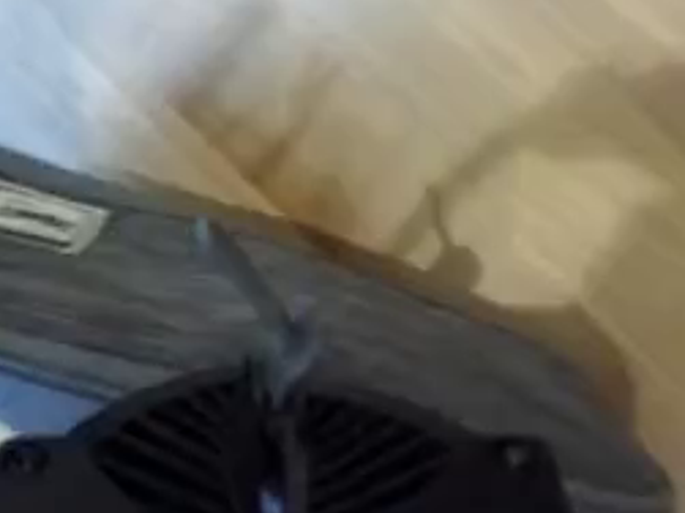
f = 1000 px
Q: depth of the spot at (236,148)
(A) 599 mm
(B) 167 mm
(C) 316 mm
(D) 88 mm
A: (C) 316 mm
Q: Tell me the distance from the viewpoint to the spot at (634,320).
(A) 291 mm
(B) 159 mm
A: (A) 291 mm
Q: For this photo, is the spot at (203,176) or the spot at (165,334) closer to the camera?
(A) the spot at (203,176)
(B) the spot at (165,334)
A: (B) the spot at (165,334)
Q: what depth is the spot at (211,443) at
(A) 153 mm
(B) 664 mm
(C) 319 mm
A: (A) 153 mm
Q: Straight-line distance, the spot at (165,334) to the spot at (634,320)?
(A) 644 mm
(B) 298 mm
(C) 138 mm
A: (C) 138 mm
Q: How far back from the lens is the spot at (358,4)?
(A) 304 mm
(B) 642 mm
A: (A) 304 mm
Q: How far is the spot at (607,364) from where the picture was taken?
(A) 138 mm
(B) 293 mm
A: (B) 293 mm
